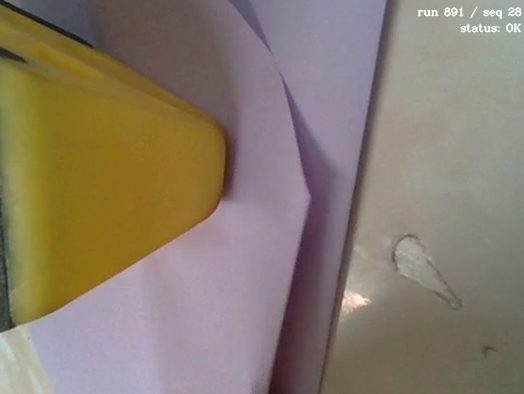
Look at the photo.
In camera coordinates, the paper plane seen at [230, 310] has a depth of 9.5 cm.
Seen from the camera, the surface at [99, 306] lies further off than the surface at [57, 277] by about 5.4 cm.
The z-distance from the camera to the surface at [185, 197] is 8.2 cm.
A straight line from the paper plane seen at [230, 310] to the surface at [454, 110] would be 5.3 cm long.
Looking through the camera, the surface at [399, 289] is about 7.3 cm away.
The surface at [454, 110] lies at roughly 6.6 cm from the camera.
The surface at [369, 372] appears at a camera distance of 7.8 cm.
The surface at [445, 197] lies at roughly 6.8 cm from the camera.
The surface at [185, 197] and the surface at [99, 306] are 5.5 cm apart.
